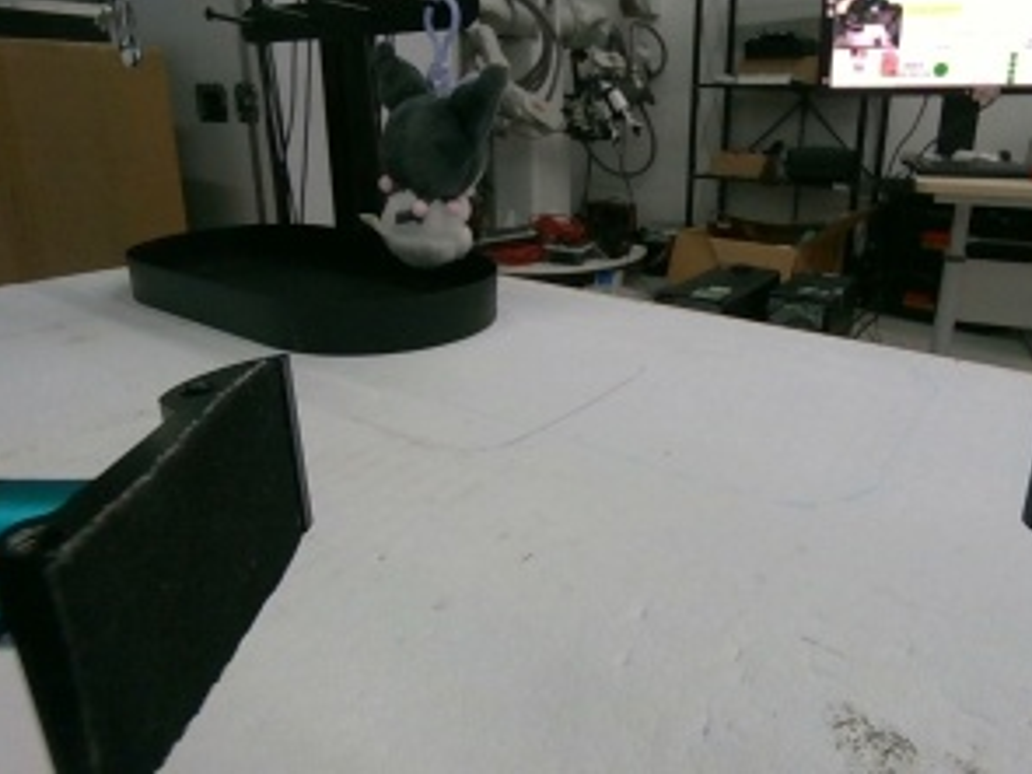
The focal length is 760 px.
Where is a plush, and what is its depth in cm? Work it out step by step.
Location: (439, 131)
Opposite edges: (400, 258), (435, 94)
Apparent span = sqrt((435 - 400)^2 + (258 - 94)^2) = 168 px
Physical span ≈ 10.3 cm
Depth = focal length * physical span / apparent span = 760 * 10.3 / 168 = 46.6 cm
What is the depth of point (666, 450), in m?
0.306
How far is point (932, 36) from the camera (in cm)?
155.0
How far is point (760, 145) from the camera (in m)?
3.317
